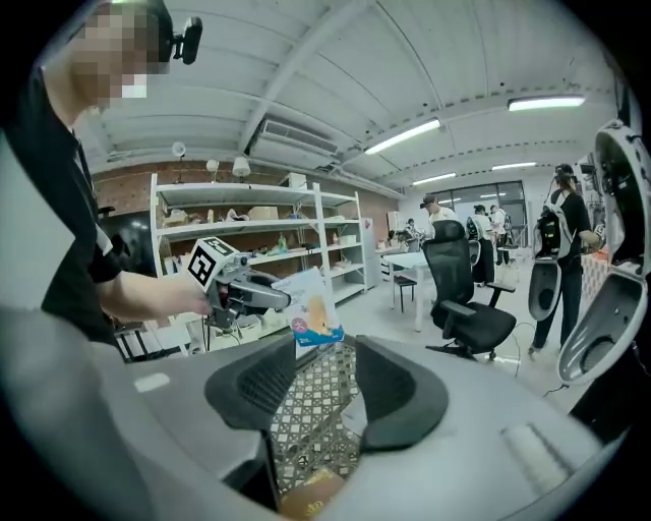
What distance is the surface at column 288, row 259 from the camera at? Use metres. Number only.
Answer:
2.53
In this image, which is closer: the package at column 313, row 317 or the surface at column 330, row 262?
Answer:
package at column 313, row 317
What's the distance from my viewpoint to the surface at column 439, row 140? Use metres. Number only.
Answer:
2.15
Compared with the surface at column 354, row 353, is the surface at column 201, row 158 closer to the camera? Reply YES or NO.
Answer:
NO
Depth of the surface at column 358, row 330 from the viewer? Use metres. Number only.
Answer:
1.78
